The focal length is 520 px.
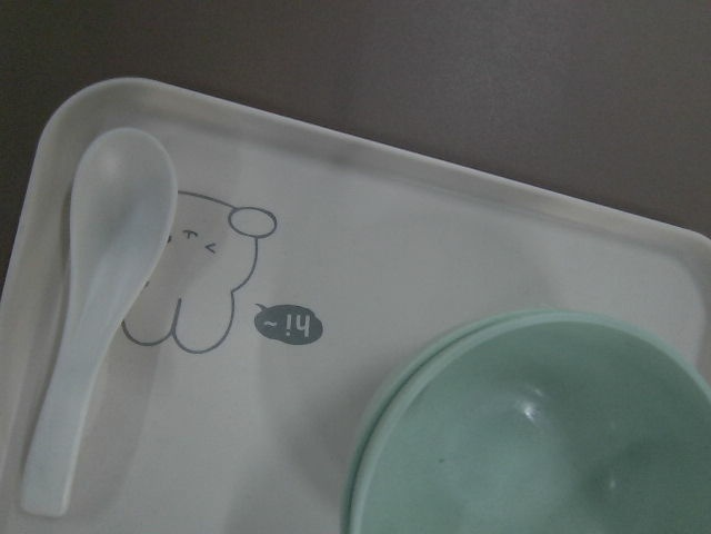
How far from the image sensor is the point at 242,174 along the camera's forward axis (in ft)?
0.685

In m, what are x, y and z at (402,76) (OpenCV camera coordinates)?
(0.020, -0.083, 0.223)

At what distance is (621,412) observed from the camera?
0.194 meters

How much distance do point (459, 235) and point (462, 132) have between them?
4.5 centimetres

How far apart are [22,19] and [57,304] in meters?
0.109

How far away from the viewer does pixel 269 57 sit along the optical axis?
0.212 meters

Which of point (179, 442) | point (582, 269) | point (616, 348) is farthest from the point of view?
point (582, 269)

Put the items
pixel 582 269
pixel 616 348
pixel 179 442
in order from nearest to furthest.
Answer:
pixel 616 348
pixel 179 442
pixel 582 269

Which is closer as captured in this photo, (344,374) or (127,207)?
(127,207)

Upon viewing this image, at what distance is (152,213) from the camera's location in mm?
189

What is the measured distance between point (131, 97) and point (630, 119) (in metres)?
0.220

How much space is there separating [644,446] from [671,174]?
132mm

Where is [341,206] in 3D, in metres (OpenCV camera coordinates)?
(-0.006, -0.026, 0.217)

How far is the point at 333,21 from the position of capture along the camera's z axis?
0.710 feet

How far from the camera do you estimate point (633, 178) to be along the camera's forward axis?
0.801ft

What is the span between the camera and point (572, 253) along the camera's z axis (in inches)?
9.33

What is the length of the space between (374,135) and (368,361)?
0.317ft

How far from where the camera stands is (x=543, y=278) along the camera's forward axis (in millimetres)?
235

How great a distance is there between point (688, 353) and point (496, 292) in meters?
0.103

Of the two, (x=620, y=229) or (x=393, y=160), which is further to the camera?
(x=620, y=229)

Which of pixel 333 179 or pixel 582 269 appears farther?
pixel 582 269

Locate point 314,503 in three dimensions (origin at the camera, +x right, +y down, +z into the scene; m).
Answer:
(-0.017, 0.099, 0.218)

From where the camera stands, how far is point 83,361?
18.4 centimetres
